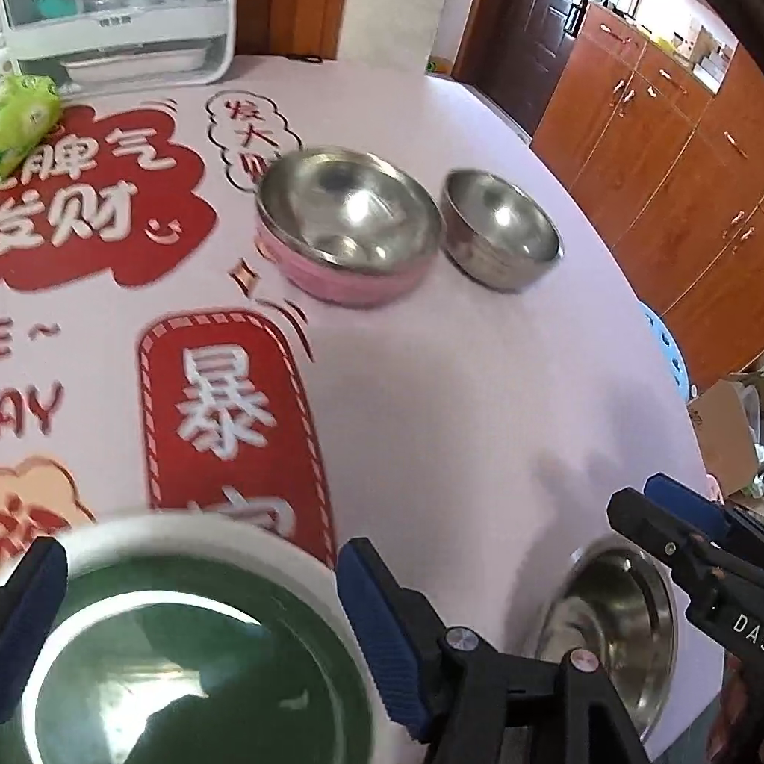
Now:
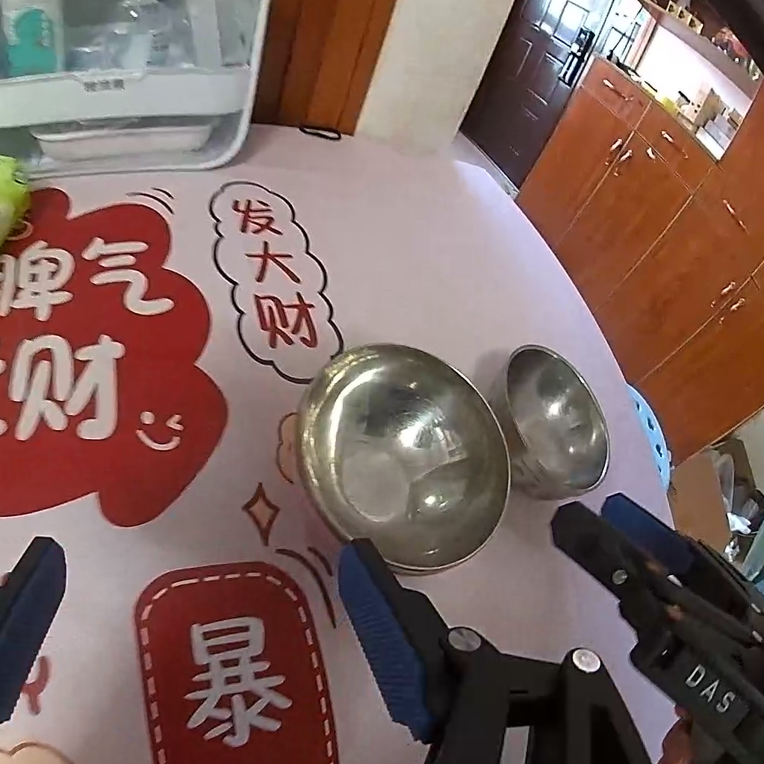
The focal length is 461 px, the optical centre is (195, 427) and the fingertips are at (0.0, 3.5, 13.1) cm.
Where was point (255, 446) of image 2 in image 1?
[239, 237]
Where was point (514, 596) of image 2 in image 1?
[474, 354]
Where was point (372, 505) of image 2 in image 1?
[327, 248]
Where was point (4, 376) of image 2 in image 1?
[43, 211]
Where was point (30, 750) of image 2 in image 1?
[34, 467]
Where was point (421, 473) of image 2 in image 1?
[368, 233]
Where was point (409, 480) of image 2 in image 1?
[358, 238]
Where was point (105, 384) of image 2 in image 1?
[122, 208]
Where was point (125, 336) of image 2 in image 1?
[137, 181]
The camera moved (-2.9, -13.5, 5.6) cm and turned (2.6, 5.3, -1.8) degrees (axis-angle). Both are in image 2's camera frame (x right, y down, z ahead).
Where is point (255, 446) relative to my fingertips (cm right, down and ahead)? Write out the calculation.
Same point in image 1: (239, 237)
Lens distortion: too large to triangulate
Depth: about 26.9 cm
Right of the camera = (x - centre x) * depth / focal length = (255 - 195) * 26.9 / 461 = 3.5 cm
Down from the camera = (y - centre y) * depth / focal length = (446 - 427) * 26.9 / 461 = 1.1 cm
From the fingertips = (right, down, depth) - fingertips = (3.5, 1.1, 26.9) - (0.0, 3.5, 13.1) = (3.5, -2.4, 13.8) cm
Between the fingers? no
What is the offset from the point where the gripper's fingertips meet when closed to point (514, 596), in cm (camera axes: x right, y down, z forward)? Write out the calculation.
Same point in image 1: (474, 354)
Lens distortion: too large to triangulate
Depth: about 23.6 cm
Right of the camera: about 21.1 cm
Down from the camera: about 11.2 cm
From the fingertips = (right, down, depth) - fingertips = (21.1, 11.2, 23.6) - (0.0, 3.5, 13.1) = (21.1, 7.7, 10.5) cm
Between the fingers? no
